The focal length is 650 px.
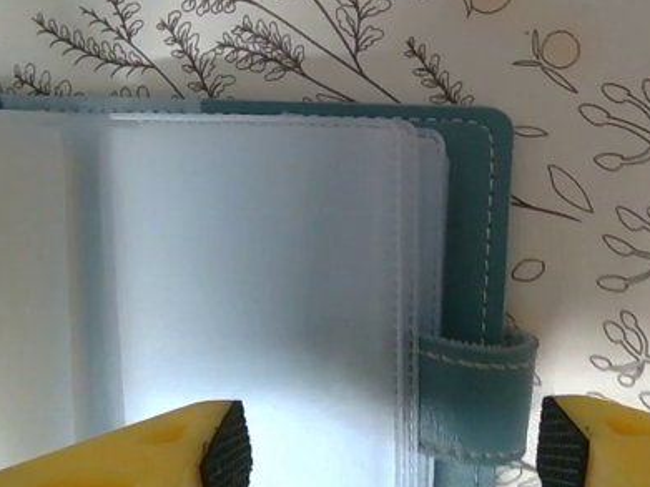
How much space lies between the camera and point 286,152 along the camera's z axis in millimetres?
117

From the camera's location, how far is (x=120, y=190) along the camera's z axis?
12.8 cm

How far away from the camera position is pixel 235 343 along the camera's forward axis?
126mm

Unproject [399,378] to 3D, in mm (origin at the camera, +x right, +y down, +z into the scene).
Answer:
(14, 24, 121)

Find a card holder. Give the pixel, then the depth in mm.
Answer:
(484,218), 117 mm

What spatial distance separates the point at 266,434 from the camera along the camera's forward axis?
130mm

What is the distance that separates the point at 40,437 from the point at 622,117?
0.134 m

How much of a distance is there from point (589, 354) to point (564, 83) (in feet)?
0.170

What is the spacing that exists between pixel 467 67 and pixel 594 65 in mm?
23

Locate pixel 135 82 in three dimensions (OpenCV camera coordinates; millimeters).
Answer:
(-38, -32, 131)

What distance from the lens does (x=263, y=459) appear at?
13.3cm

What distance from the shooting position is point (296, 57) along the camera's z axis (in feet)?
0.402

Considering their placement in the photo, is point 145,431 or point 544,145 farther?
point 544,145

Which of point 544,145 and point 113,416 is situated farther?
point 113,416

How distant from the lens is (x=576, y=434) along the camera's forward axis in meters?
0.079

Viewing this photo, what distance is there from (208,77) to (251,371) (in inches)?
2.25

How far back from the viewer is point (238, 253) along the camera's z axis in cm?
12.3

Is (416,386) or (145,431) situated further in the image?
(416,386)
